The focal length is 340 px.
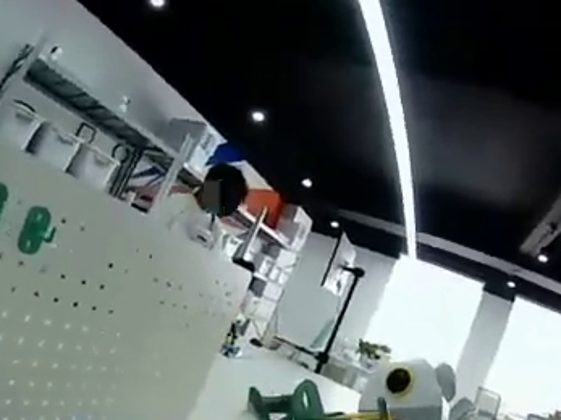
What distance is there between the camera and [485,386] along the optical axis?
4.208 meters

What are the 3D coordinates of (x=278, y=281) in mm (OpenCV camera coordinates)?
(-22, 1068, 5022)

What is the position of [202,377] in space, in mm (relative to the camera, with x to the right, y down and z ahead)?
(-137, 291, 538)

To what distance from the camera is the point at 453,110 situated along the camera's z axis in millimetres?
2513

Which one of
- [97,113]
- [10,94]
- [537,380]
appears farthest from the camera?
[537,380]

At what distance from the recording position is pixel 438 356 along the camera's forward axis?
189.18 inches

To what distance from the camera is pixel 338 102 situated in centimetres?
315.2

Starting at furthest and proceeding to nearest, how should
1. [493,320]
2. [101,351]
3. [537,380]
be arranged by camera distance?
[493,320]
[537,380]
[101,351]

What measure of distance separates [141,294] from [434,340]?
5.667 meters

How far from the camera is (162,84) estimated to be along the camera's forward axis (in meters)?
3.112

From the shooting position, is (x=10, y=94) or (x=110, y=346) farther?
(x=10, y=94)

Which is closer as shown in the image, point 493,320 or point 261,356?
point 261,356

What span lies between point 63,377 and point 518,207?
13.588ft

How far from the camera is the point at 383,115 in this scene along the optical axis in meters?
3.056

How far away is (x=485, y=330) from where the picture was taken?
15.622ft

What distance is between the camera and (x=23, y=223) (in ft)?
0.786

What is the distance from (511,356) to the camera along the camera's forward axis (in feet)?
13.959

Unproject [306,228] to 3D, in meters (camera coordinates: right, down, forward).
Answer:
(0.415, 0.294, 5.485)

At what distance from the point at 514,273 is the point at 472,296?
931 millimetres

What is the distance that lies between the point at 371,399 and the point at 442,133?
121.62 inches

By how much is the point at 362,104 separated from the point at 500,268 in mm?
3641

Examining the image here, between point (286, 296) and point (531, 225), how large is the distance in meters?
3.875

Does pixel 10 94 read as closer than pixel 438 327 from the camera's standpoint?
Yes
